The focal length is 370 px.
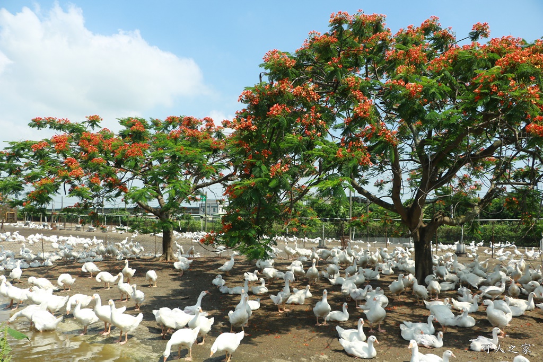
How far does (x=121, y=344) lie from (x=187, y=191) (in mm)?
6274

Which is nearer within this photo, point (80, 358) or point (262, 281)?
point (80, 358)

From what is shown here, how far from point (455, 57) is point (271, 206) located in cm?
539

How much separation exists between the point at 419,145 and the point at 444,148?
0.64 metres

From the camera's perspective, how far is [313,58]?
30.6 ft

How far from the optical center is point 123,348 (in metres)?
6.96

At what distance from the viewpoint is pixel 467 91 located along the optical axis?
7.71 m

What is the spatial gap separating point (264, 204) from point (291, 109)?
2.03 metres

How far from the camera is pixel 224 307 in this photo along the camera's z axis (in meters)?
9.71

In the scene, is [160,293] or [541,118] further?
[160,293]

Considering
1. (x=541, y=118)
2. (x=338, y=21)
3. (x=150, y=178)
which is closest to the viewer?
(x=541, y=118)

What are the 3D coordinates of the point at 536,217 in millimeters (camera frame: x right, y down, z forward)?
(6666, 906, 9367)

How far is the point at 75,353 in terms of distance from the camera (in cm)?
669

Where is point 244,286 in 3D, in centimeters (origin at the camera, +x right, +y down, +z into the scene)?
(-81, 313, 1105)

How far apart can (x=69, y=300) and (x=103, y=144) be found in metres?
6.72

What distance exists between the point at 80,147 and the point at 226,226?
921 centimetres

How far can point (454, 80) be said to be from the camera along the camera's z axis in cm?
839

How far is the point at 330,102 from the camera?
335 inches

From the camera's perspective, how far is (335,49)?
29.9ft

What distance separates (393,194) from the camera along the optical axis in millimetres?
9969

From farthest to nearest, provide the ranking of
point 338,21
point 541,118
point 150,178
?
point 150,178, point 338,21, point 541,118

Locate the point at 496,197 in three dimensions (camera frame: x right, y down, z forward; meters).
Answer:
(6.14, 0.46, 10.17)
